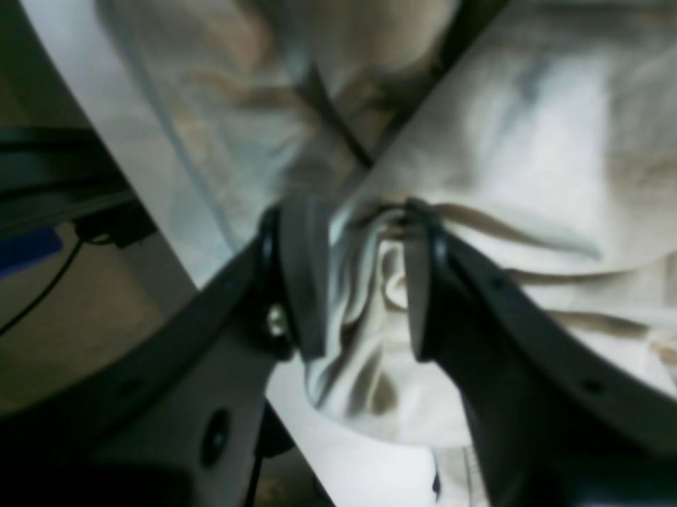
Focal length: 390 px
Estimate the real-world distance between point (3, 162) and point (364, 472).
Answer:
That's roughly 28.2 centimetres.
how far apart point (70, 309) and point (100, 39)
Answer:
Close to 105.9 centimetres.
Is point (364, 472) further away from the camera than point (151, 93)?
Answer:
yep
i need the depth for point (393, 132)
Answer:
Close to 14.5 centimetres.
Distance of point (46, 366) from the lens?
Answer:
Around 107.2 centimetres.
